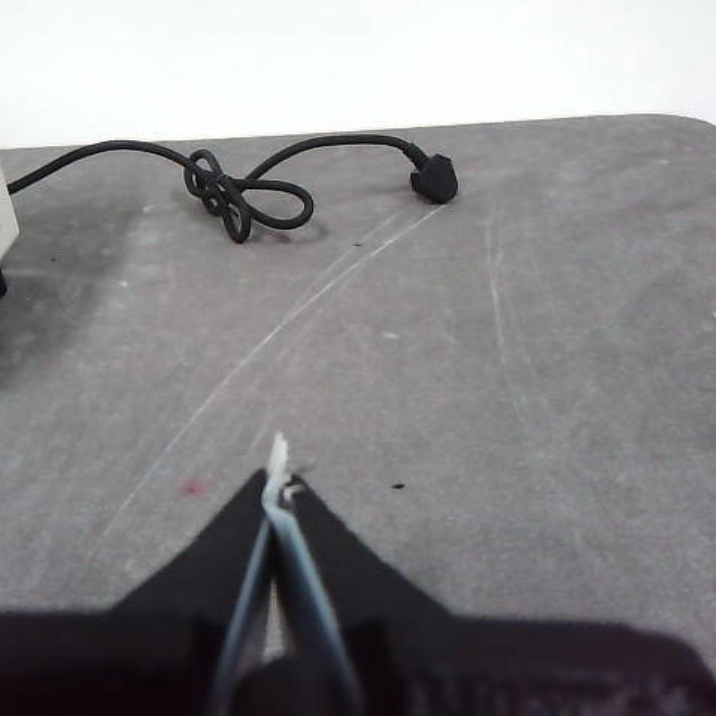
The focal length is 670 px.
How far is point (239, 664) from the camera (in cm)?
8.8
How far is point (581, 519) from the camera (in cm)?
26.5
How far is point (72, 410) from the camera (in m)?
0.342
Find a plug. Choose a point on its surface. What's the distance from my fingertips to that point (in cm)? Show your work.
Where the fingertips would meet: pixel (276, 485), depth ≈ 13.4 cm
Plug: pixel (436, 179), depth ≈ 51.6 cm
Ahead = object depth - fingertip depth = 51.6 - 13.4 = 38.2 cm
Right of the fingertips ≈ 12.2 cm
Down from the fingertips ≈ -16.1 cm
Total distance = sqrt(ahead^2 + right^2 + down^2) = sqrt(38.2^2 + 12.2^2 + (-16.1)^2) = 43.2 cm
